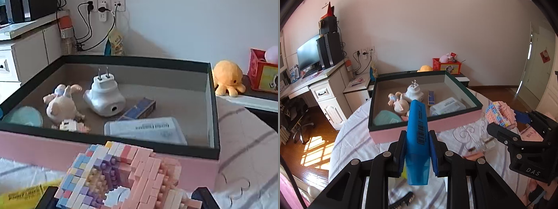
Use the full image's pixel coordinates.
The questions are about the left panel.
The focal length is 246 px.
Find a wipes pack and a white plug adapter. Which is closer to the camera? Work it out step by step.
Wipes pack: at (146, 130), depth ~ 27.9 cm
White plug adapter: at (101, 96), depth ~ 34.5 cm
Compare the depths: 27.9 < 34.5
Closer: wipes pack
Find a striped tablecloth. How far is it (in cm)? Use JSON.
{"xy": [270, 176], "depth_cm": 24.9}
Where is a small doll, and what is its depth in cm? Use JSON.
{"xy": [63, 104], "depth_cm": 31.5}
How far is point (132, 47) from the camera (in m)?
1.41
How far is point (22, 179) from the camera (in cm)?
26.9
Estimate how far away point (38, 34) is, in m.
1.16
